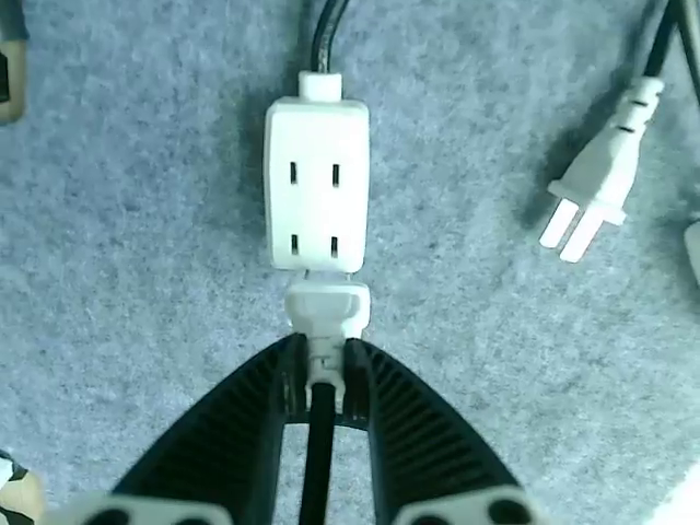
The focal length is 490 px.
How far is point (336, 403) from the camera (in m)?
0.121
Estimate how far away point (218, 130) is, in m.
0.153
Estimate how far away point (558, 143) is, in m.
0.153
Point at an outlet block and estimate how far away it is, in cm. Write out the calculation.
Pixel: (316, 185)
Opposite edges: (316, 74), (316, 269)
Span in the image = 269 - 74 = 195 px
Physical span: about 5.6 cm
Distance = focal length * physical span / span in the image = 490 * 5.6 / 195 = 14.1 cm
